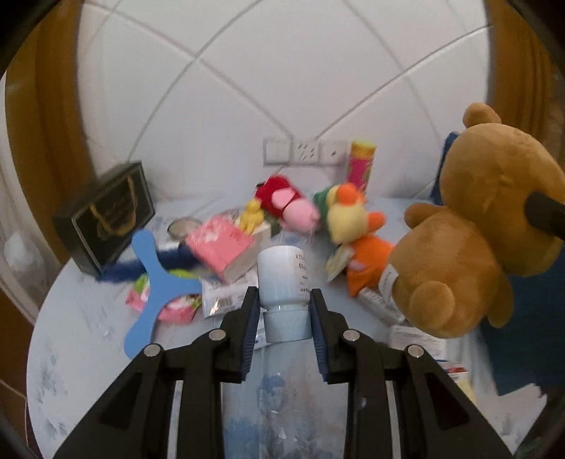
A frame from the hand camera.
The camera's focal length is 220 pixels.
How far is the spot at column 459, row 203 from me, looking through this camera? Report lengths in cm. A rough figure will do. Answer in JSON.
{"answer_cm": 10}

Tell me the distance from the viewpoint to the spot at column 273, row 187. Report lengths in cm. A rough figure will do. Answer in JSON.
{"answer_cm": 53}

Looking at this photo, what's the depth of the spot at column 252, row 67? Report lengths in cm. A rough figure will do. Answer in JSON.
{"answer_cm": 43}

